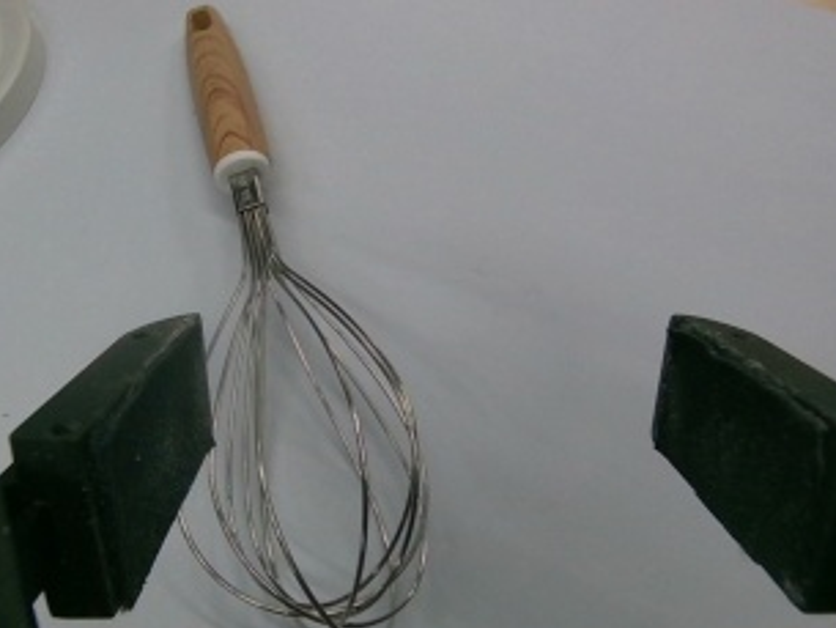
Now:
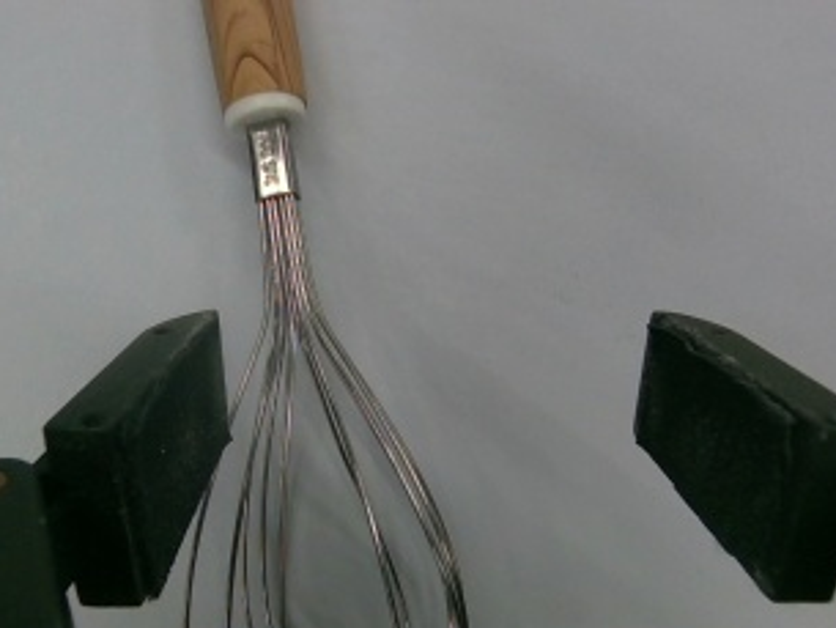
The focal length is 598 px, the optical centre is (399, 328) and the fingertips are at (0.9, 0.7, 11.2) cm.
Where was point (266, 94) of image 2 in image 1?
[241, 151]
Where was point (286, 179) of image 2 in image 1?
[259, 203]
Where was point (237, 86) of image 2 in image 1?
[222, 153]
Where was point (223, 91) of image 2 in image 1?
[212, 159]
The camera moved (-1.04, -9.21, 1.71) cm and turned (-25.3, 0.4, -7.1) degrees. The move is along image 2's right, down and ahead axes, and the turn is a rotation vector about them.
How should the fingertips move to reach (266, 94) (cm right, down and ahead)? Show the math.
In image 1: (241, 151)
Lens distortion: small
Without the rotation = (241, 151) rotated by (25.3, -0.4, 7.1) degrees = (239, -234)
Disparity in y = -234 - 94 = -328 px
Pixels from centre = -234 - 328 = -562 px
Depth = (focal length * move down - pixels from centre * move ahead) / disparity = (598 * (-9.21) - (-562) * 1.71) / (-328) = (-5507.58 - (-961.02)) / (-328) = -4546.56 / (-328) = 13.9 cm
Right of the camera = (x - centre x) * depth / focal length = (266 - 399) * 13.9 / 598 = -3.1 cm
Down from the camera = (y - centre y) * depth / focal length = (94 - 328) * 13.9 / 598 = -5.4 cm
Offset = (right, down, depth) - fingertips = (-3.1, -5.4, 13.9) - (0.9, 0.7, 11.2) = (-4.0, -6.1, 2.7) cm
If I closed now, would that point be between the fingertips? no
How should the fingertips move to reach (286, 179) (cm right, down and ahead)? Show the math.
In image 1: (259, 203)
Lens distortion: small
Without the rotation = (259, 203) rotated by (25.3, -0.4, 7.1) degrees = (261, -147)
Disparity in y = -147 - 179 = -326 px
Pixels from centre = -147 - 328 = -475 px
Depth = (focal length * move down - pixels from centre * move ahead) / disparity = (598 * (-9.21) - (-475) * 1.71) / (-326) = (-5507.58 - (-812.25)) / (-326) = -4695.33 / (-326) = 14.4 cm
Right of the camera = (x - centre x) * depth / focal length = (286 - 399) * 14.4 / 598 = -2.7 cm
Down from the camera = (y - centre y) * depth / focal length = (179 - 328) * 14.4 / 598 = -3.6 cm
Offset = (right, down, depth) - fingertips = (-2.7, -3.6, 14.4) - (0.9, 0.7, 11.2) = (-3.6, -4.3, 3.2) cm
If I closed now, would that point be between the fingertips? no
